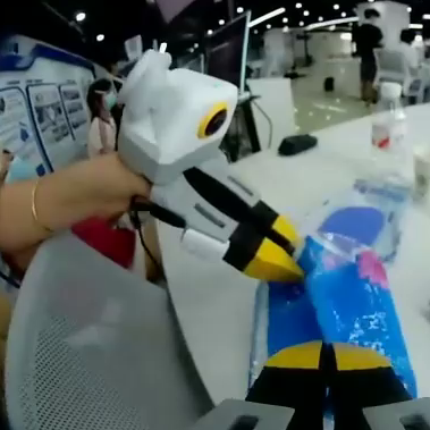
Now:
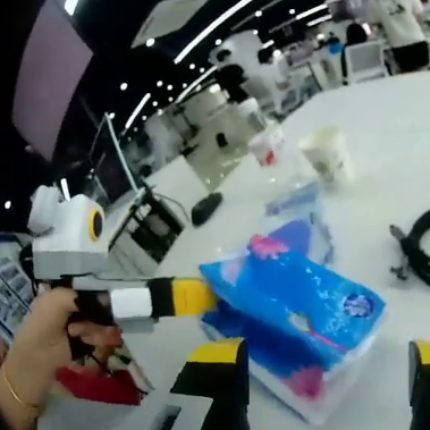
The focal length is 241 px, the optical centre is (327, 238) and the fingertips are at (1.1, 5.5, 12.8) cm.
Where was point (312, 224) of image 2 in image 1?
[388, 221]
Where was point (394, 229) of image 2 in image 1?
out of view
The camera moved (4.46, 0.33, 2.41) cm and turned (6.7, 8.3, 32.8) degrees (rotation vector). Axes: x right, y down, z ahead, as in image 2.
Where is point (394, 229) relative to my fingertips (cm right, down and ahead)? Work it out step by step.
Same point in image 1: out of view, so can't triangulate
Depth ≈ 23.7 cm
Right of the camera ≈ 6.8 cm
Down from the camera ≈ -0.9 cm
From the fingertips = (right, down, depth) - fingertips = (6.8, -0.9, 23.7) - (1.1, 5.5, 12.8) = (5.7, -6.4, 10.9) cm
Between the fingers? no
